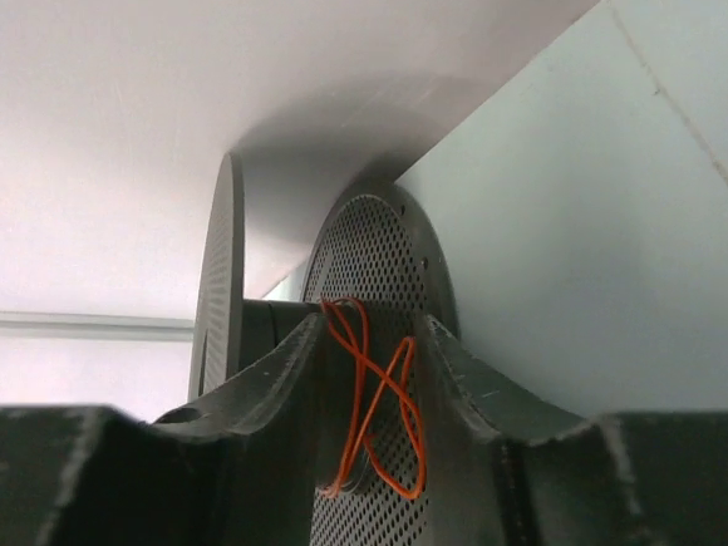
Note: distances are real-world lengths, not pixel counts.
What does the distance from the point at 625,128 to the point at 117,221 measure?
268 mm

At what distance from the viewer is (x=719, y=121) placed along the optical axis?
0.084 metres

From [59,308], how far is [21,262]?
9.30 inches

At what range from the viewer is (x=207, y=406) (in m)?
0.077

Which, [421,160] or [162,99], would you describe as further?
[421,160]

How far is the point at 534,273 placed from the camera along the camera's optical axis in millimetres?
125

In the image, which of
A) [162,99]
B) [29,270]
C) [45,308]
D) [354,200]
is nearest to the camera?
[162,99]

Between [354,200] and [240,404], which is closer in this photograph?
[240,404]

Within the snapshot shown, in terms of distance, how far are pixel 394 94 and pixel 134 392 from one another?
0.660 meters

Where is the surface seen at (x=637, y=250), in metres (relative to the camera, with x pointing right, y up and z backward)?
(0.055, 0.005, -0.097)

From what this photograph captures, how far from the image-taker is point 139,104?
16.9cm

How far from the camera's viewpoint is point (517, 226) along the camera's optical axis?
0.133 m

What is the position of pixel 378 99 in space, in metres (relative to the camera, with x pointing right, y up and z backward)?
(0.005, 0.058, -0.163)

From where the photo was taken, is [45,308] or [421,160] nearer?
[421,160]

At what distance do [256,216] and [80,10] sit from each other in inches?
5.74

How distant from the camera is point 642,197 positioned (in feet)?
0.320

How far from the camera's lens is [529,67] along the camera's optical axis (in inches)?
5.34

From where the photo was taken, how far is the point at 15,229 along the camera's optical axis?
0.975ft

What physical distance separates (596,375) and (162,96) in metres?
0.155

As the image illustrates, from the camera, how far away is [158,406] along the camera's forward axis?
0.695 meters

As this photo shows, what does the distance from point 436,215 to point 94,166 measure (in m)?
0.150

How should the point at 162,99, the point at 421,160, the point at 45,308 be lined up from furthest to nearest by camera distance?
the point at 45,308 > the point at 421,160 > the point at 162,99

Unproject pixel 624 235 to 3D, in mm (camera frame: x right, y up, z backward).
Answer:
(54, 8, -101)
